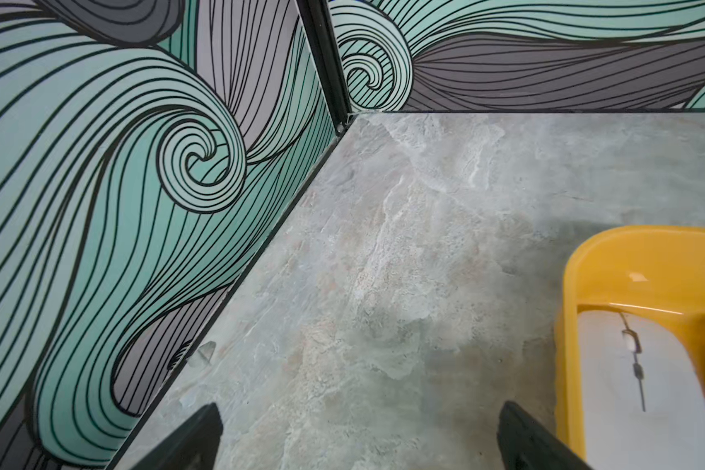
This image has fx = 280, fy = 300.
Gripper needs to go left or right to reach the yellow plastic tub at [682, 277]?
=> right
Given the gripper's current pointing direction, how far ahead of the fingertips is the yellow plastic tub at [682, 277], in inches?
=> 3.4
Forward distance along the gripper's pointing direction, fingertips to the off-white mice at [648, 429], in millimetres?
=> 36
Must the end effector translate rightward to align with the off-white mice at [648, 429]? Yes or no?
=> Yes
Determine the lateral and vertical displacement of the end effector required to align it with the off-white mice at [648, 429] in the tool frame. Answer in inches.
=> right by 6.5; down by 2.6
